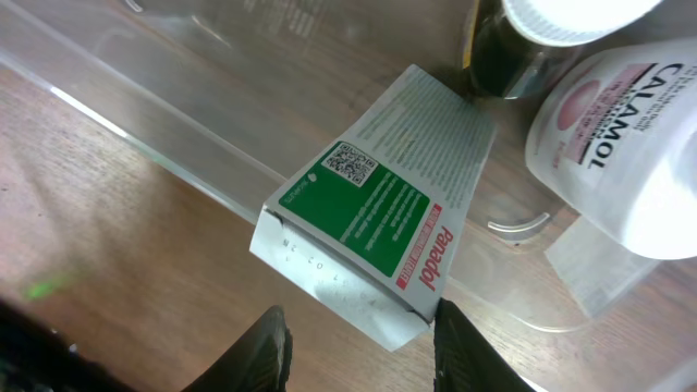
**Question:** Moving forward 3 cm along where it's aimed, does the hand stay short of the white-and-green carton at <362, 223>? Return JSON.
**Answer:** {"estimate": false}

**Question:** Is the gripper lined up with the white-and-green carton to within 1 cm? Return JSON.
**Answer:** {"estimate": false}

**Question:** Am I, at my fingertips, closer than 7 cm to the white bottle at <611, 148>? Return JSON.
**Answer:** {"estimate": false}

